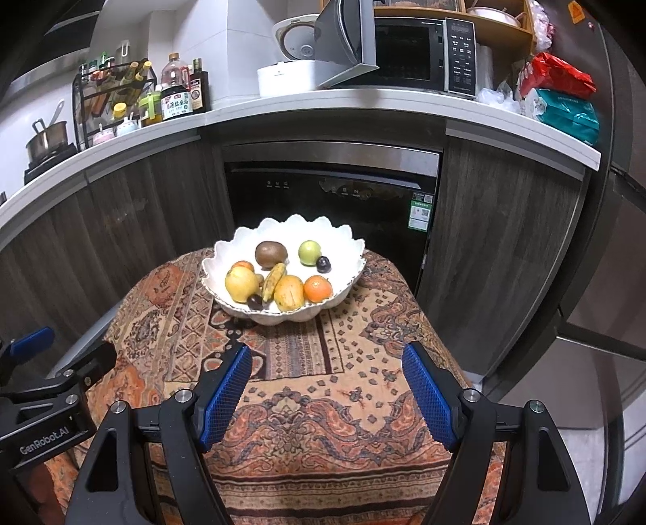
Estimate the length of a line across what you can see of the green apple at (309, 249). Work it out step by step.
Physical span ≈ 4.8 cm
Opposite edges: (309, 240), (309, 265)
Apparent span = 265 − 240 = 25 px
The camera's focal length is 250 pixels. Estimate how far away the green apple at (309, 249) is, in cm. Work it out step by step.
Depth = focal length × physical span / apparent span = 250 × 4.8 / 25 = 48.0 cm
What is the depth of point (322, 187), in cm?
56.4
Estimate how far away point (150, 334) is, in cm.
35.5
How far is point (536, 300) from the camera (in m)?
0.449
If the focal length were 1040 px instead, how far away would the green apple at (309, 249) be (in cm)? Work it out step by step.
Depth = focal length × physical span / apparent span = 1040 × 4.8 / 25 = 199.7 cm
